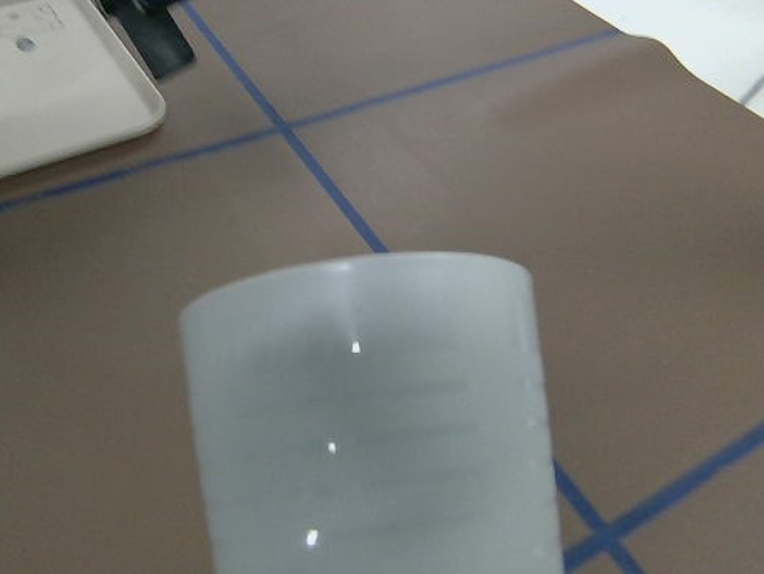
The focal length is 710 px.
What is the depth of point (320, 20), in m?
0.761
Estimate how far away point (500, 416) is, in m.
0.105
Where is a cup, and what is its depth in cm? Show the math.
Pixel: (367, 389)
Opposite edges: (198, 454), (547, 415)
Span in the image = √((547 − 198)² + (454 − 415)²) = 351 px
Physical span ≈ 5.4 cm
Depth = focal length × physical span / span in the image = 710 × 5.4 / 351 = 10.9 cm
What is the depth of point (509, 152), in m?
0.606
